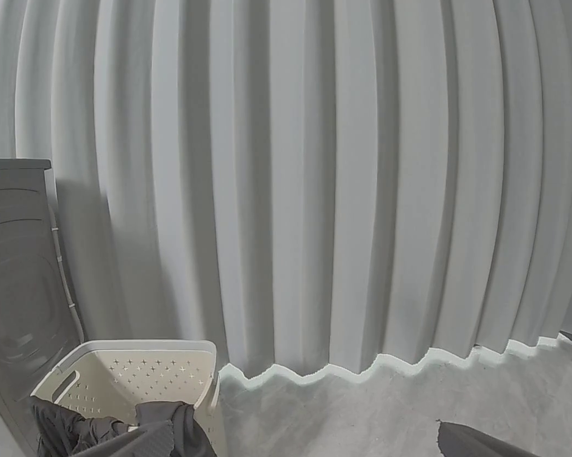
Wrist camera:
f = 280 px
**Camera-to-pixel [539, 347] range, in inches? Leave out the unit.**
39.0

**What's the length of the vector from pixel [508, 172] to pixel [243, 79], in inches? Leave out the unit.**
37.8

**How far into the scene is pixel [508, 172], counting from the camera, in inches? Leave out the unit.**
34.7

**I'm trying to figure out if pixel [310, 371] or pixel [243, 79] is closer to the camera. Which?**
pixel [243, 79]

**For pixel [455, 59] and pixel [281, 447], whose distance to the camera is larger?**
pixel [455, 59]

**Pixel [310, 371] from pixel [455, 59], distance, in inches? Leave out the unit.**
48.8

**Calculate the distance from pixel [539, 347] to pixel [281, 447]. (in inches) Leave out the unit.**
51.4

